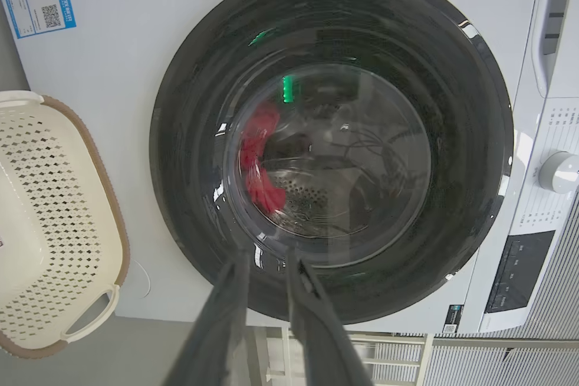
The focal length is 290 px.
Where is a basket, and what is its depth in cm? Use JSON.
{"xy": [99, 177], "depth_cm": 41.2}
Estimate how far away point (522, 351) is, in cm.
140.8
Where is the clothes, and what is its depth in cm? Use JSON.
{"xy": [255, 170], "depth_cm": 47.6}
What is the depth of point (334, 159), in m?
0.442
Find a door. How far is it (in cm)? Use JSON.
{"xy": [182, 147], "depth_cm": 36.5}
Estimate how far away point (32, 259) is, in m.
0.427
